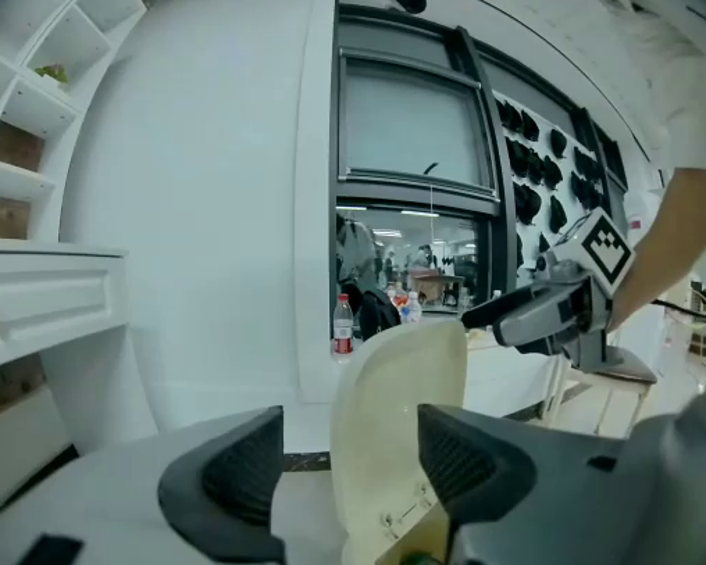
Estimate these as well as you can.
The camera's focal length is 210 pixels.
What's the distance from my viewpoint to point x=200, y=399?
Around 51 cm.
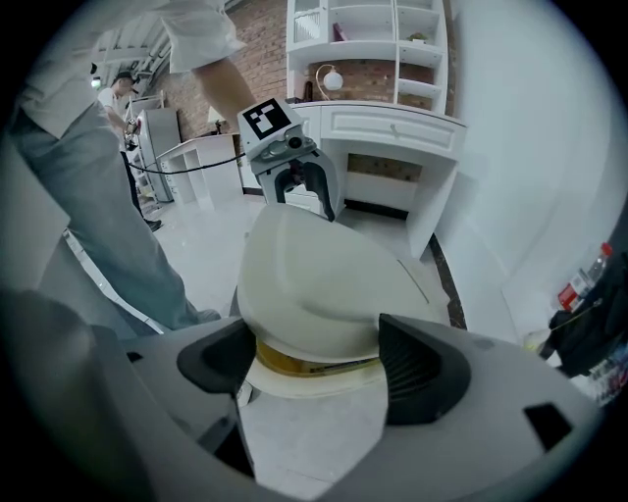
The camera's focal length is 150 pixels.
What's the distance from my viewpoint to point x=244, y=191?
Around 180 cm.
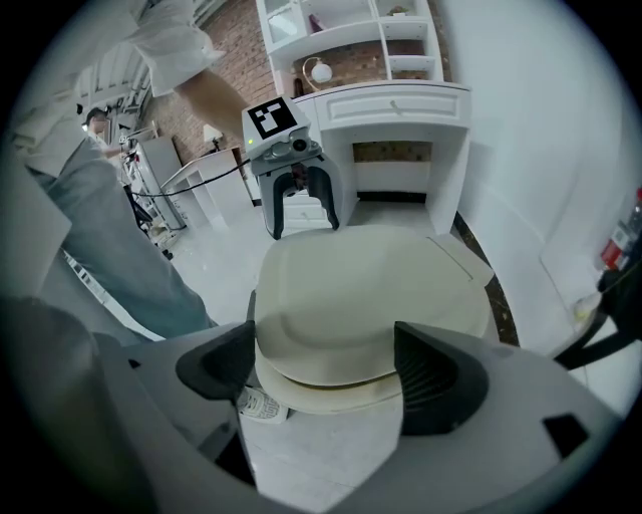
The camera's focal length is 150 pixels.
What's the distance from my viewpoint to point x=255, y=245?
Around 110 cm.
